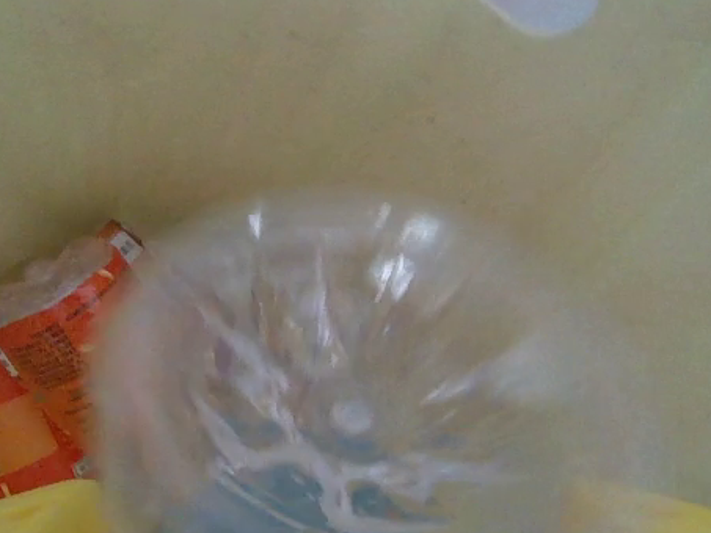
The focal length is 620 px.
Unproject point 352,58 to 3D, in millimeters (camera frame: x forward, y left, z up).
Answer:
(186, 1, 62)

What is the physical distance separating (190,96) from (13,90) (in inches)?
2.19

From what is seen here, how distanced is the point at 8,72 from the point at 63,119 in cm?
3.4

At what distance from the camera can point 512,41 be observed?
0.523 ft

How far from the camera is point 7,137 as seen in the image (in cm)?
19.5

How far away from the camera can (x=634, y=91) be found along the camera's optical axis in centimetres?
14.9

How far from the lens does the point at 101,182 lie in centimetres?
24.1

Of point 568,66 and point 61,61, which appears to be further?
point 61,61

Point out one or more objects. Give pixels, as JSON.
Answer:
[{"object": "red-labelled bottle", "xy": [13, 411]}]

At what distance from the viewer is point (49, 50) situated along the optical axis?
6.75 inches

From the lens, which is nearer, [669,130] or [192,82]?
[669,130]

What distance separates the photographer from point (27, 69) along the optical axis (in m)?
0.174

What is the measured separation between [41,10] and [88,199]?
0.333ft

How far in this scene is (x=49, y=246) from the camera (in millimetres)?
254

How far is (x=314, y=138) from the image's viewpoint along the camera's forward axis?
21.5cm

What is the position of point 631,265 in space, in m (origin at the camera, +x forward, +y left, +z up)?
(0.174, -0.076, 0.000)

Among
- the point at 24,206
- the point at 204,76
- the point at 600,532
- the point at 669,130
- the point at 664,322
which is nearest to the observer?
the point at 600,532

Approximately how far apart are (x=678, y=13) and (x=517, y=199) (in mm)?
70
